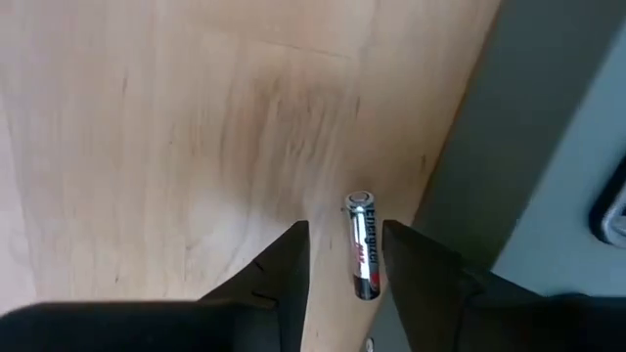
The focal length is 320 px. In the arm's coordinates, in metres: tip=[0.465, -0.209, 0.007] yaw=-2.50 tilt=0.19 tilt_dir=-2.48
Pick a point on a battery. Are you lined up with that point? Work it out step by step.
Battery: pixel (359, 199)
Spot straight below the gripper: (344, 230)
Error right in the picture ≈ 0.006 m
Error up in the picture ≈ 0.011 m
Picture right, in the arm's axes = (cos(yaw), sin(yaw)) = (cos(-2.50), sin(-2.50)) = (-0.801, -0.598)
Picture up, in the arm's axes = (-sin(yaw), cos(yaw)) = (0.598, -0.801)
Move = error right × picture right + error up × picture up = 0.006 × (-0.801, -0.598) + 0.011 × (0.598, -0.801) = (0.002, -0.012) m
Goal = tip + move = (0.465, -0.209) + (0.002, -0.012) = (0.467, -0.221) m
Length of the move = √(0.002² + (-0.012)²) = 0.012 m
Lined up (within 0.02 m)? 0.012 < 0.02, so yes
